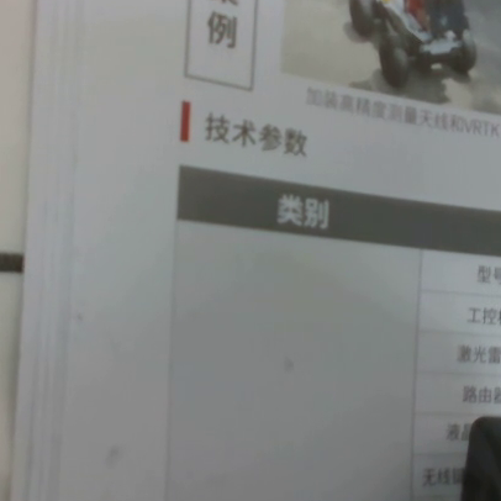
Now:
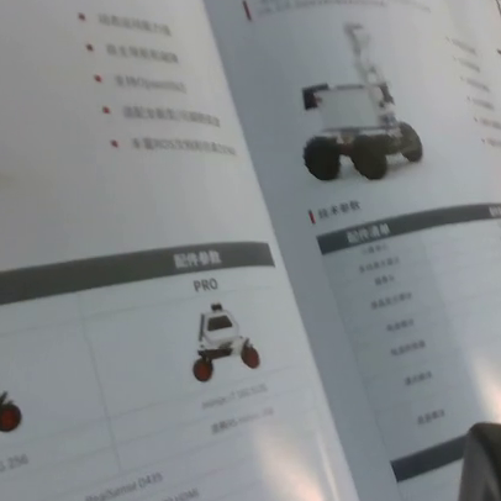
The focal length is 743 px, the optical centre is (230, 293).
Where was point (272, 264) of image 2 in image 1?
out of view
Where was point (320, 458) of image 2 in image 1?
out of view
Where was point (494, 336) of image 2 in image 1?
out of view
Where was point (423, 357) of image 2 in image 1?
out of view
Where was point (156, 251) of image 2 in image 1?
out of view
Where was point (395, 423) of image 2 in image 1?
out of view
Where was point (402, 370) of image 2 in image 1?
out of view
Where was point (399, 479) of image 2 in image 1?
out of view
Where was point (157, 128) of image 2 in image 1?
out of view
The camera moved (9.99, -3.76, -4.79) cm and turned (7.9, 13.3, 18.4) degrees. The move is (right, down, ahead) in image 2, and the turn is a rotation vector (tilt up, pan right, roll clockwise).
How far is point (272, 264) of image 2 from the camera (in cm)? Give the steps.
Match in image 1: out of view, so can't triangulate
Depth by eye ≈ 28.6 cm
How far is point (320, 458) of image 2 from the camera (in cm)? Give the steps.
Match in image 1: out of view, so can't triangulate
Depth by eye ≈ 26.4 cm
